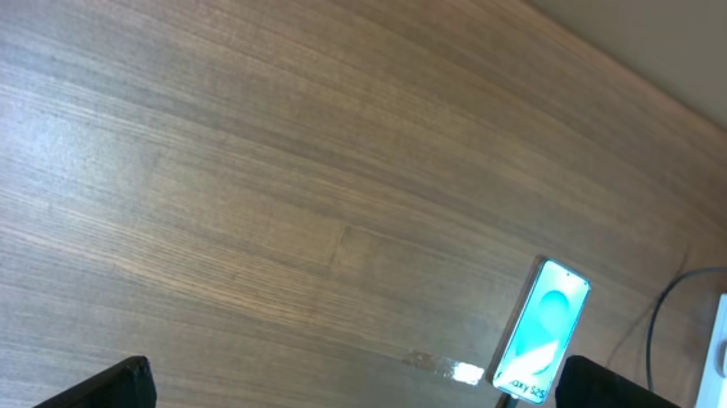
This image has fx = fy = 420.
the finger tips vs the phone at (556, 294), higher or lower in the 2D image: lower
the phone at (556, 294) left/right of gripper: right
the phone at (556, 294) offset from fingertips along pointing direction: 299 mm
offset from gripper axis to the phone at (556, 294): right by 211 mm and down by 183 mm
